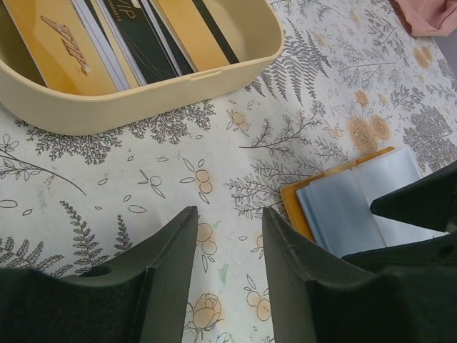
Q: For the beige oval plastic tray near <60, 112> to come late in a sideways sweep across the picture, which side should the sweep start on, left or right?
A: right
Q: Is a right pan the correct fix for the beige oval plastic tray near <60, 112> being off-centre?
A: no
